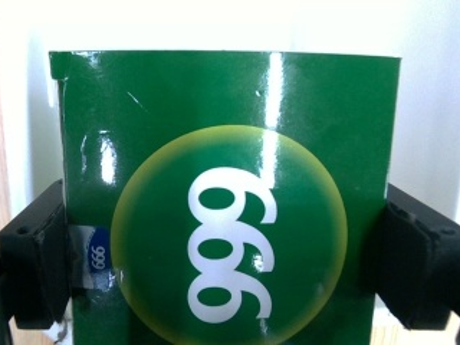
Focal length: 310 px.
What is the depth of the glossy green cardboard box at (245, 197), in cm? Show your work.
Physical size ~ 7.7 cm
Edges: (66, 197), (383, 197)
Size in the image = 383 - 66 = 317 px
Depth = focal length * physical size / size in the image = 310 * 7.7 / 317 = 7.5 cm
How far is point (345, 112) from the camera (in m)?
0.071
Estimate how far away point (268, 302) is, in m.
0.078
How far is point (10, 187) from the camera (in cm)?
22.2
